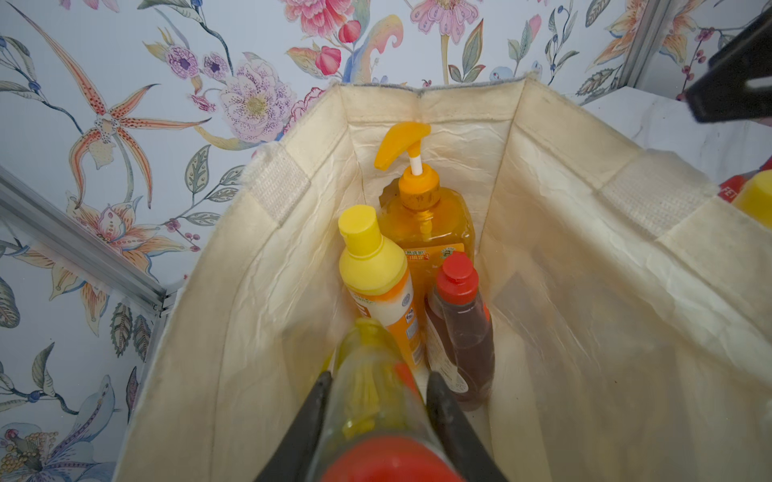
[request] In standard image coordinates, where y grows downward, which of the dark-red bottle @ (459, 328) or the yellow cap @ (358, 223) has the smaller y value?
[reply] the yellow cap
[request] If the image is read out row by row starting from the top, is the dark-red bottle @ (459, 328) reached after the yellow cap @ (358, 223)?
[reply] yes
